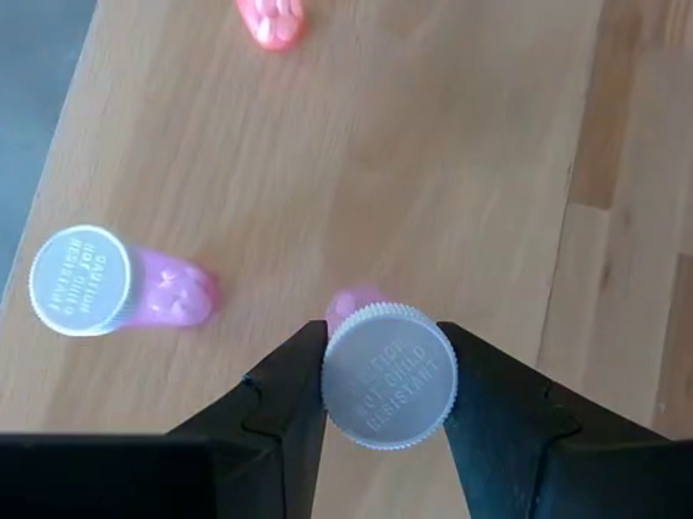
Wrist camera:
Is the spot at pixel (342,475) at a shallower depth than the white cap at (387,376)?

Nope.

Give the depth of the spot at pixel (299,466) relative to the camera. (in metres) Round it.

About 0.07 m.

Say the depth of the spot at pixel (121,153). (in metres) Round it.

About 0.18 m.

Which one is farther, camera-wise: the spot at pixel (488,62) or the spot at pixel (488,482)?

The spot at pixel (488,62).

